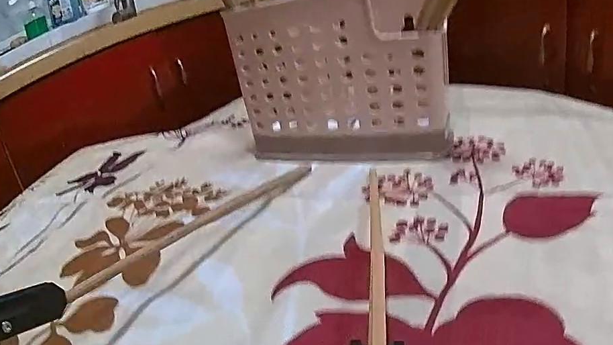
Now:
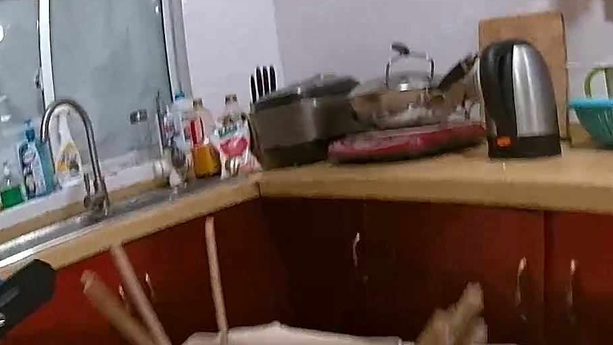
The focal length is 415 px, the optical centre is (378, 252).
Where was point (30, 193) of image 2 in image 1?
[56, 21]
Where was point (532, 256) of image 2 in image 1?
[555, 23]
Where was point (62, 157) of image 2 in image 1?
out of view
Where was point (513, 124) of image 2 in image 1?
out of view
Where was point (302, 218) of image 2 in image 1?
hidden
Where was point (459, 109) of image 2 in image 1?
out of view
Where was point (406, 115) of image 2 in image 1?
out of view
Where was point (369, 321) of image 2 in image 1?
hidden
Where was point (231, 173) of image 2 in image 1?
out of view
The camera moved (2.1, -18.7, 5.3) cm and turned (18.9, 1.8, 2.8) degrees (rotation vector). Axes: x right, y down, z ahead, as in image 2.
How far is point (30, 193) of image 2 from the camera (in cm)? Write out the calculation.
Same point in image 1: (56, 21)
Lens distortion: too large to triangulate
Estimated depth ≈ 96.4 cm
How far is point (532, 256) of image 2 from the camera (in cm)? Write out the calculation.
Same point in image 1: (555, 23)
Lens distortion: too large to triangulate
Estimated depth ≈ 58.6 cm
